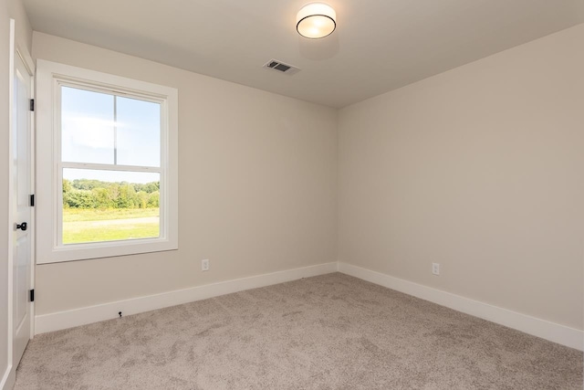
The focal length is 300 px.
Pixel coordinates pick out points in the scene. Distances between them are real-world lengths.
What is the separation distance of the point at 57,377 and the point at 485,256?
357 centimetres

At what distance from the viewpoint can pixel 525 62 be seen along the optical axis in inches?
103

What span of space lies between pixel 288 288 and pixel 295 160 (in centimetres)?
171

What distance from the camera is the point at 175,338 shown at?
241 centimetres

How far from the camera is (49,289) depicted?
255 cm

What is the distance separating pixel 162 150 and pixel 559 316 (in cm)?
393

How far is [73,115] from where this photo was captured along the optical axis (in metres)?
2.73

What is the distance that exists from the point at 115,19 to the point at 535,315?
424cm

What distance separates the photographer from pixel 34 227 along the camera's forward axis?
8.04ft

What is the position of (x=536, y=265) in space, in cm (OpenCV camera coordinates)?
(211, 61, 255)

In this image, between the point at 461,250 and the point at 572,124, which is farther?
the point at 461,250

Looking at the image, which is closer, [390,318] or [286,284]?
[390,318]

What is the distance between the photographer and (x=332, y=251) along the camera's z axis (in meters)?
4.54

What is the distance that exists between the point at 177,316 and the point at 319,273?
213cm

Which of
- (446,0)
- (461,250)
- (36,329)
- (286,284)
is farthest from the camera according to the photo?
(286,284)

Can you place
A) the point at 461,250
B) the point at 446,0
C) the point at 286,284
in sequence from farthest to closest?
1. the point at 286,284
2. the point at 461,250
3. the point at 446,0

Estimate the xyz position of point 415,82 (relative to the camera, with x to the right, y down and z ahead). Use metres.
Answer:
(1.46, -1.32, 3.48)

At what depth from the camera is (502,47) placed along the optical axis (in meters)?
2.68

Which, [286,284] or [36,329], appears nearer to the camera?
[36,329]

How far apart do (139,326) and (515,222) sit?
3501mm

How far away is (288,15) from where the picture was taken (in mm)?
2260

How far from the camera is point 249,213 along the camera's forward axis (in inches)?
147

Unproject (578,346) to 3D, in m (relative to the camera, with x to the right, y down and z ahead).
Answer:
(2.21, 1.17, 2.28)
